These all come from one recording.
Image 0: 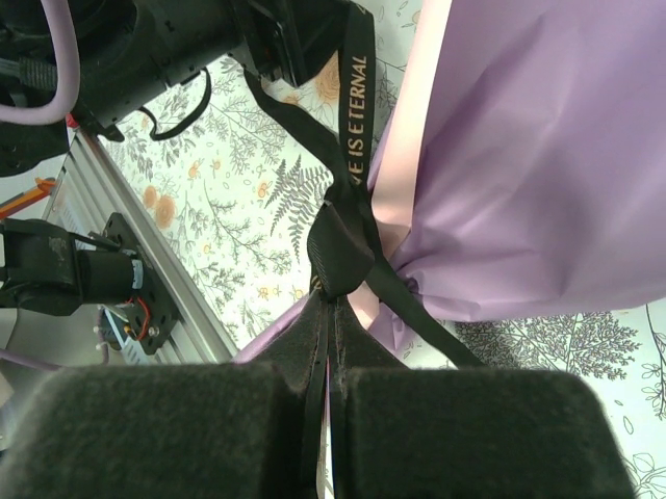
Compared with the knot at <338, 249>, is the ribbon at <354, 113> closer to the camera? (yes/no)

No

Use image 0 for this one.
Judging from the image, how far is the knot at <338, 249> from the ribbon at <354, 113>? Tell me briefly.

~17cm

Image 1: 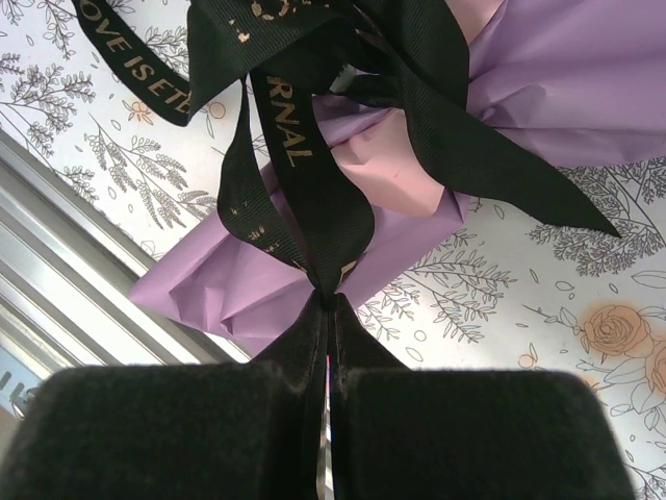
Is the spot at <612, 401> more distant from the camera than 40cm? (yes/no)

No

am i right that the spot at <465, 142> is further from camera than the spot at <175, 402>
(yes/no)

Yes

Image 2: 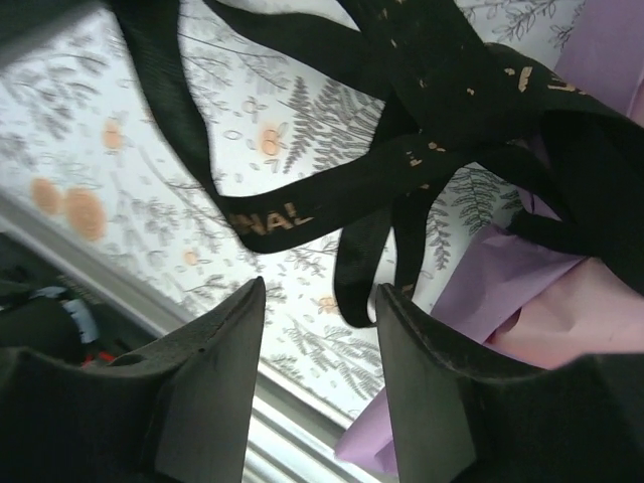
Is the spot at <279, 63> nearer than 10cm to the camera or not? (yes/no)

No

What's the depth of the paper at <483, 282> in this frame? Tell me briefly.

Estimated at 15cm.

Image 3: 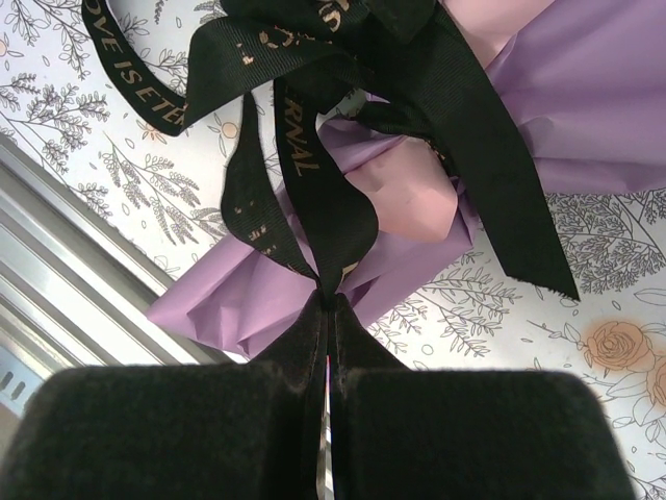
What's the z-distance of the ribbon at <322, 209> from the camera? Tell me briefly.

It's about 14cm away.

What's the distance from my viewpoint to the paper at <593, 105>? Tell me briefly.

15cm.

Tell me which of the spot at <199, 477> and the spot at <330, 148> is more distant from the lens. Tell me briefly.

The more distant is the spot at <330, 148>.

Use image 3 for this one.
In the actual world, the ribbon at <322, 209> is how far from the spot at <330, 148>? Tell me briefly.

Close to 3cm.

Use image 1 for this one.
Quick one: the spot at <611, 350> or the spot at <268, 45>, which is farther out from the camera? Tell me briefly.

The spot at <611, 350> is deeper.

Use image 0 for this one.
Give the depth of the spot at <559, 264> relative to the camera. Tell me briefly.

About 21cm.

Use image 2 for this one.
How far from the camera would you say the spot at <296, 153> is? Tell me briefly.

Its depth is about 21cm.

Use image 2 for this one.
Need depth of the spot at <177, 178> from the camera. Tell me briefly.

Close to 24cm.

